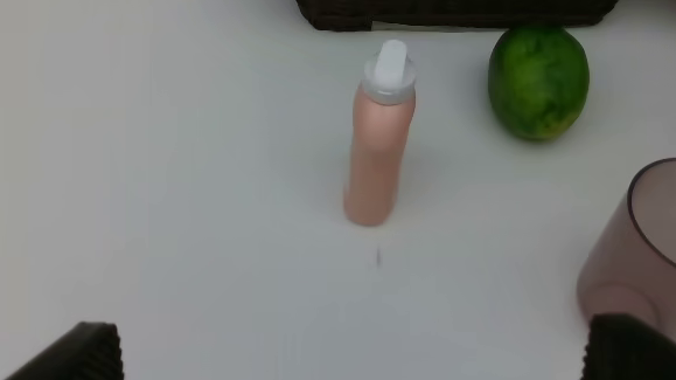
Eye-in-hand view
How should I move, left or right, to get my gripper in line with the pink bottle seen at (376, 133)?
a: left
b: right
b: right
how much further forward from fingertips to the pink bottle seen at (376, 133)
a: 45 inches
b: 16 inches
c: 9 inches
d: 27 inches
c: 9 inches
